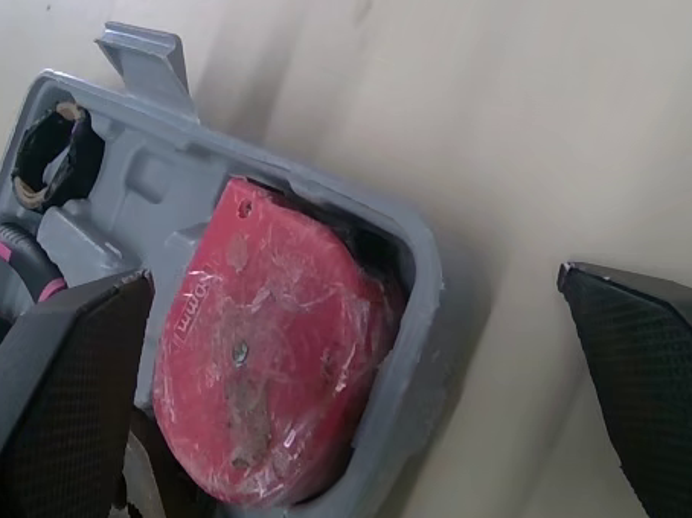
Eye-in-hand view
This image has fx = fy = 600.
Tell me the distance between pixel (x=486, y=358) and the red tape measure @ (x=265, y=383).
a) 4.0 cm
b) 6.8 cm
a
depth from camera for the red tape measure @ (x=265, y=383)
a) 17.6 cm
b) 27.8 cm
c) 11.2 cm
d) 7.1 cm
c
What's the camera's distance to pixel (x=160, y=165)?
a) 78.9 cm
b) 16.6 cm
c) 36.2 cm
b
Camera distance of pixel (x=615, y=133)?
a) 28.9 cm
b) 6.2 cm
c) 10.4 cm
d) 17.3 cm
c
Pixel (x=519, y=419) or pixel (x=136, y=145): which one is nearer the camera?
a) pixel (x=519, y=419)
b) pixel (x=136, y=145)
a
